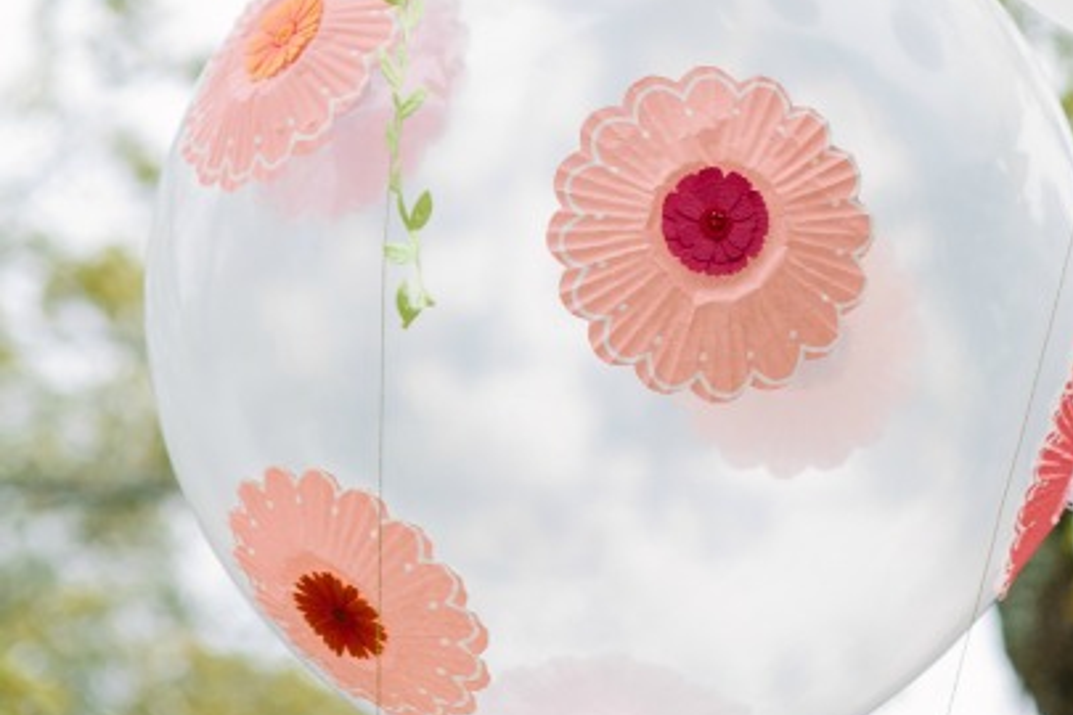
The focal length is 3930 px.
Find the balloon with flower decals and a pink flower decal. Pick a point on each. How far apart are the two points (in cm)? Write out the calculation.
Balloon with flower decals: pixel (626, 316), depth ≈ 231.0 cm
Pink flower decal: pixel (708, 234), depth ≈ 232.8 cm
Difference in the image plane ≈ 6.7 cm
Depth difference = 232.8 - 231.0 = 1.8 cm
Straight-line distance = √(difference in the image plane² + depth difference²) = √(6.7² + 1.8²) = 6.9 cm
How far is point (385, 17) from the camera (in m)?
2.401
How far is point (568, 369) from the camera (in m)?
2.305
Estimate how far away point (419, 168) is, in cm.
234.0
